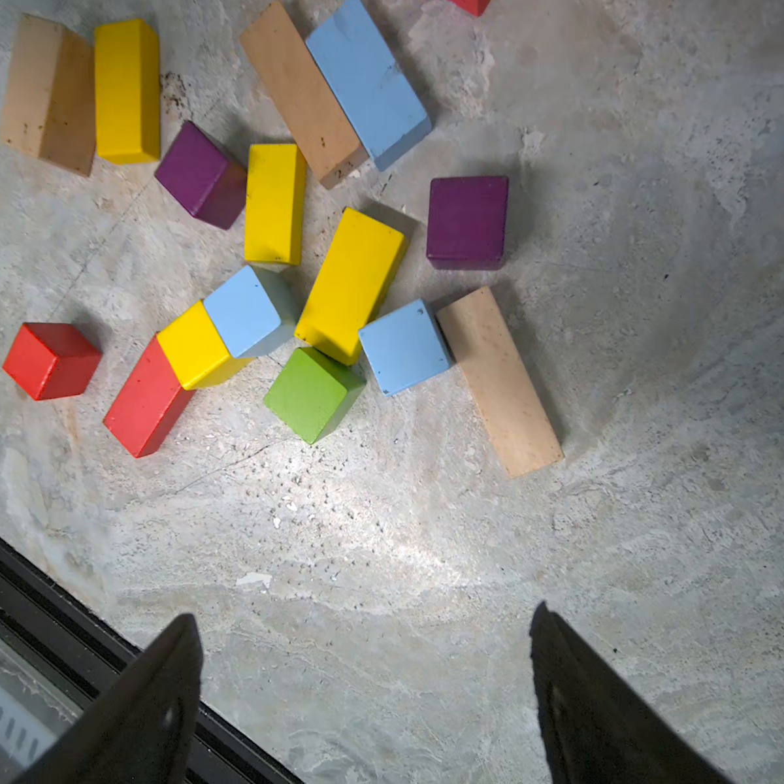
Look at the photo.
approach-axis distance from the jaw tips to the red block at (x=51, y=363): 14.8 centimeters
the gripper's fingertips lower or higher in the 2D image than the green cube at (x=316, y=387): lower
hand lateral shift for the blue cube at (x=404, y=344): 1.8 centimeters to the right
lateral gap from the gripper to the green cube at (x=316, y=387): 1.8 centimeters to the left
